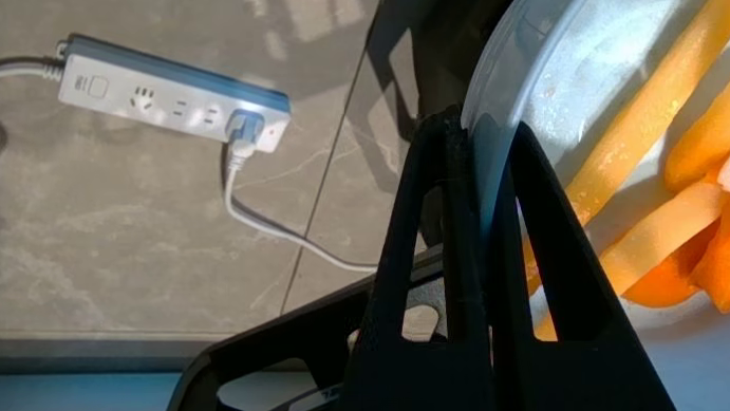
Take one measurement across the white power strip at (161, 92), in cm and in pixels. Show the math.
Physical size ≈ 20.6 cm
Edges: (64, 67), (286, 125)
Apparent size = √((286 − 64)² + (125 − 67)²) = 229 px
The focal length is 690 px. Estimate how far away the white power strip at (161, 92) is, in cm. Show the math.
Distance from the camera = focal length × physical size / apparent size = 690 × 20.6 / 229 = 62.1 cm
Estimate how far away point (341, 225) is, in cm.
84.3
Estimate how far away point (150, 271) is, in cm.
81.4
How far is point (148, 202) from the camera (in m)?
0.75
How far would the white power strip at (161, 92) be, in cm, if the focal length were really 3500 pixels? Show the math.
Distance from the camera = focal length × physical size / apparent size = 3500 × 20.6 / 229 = 314.8 cm
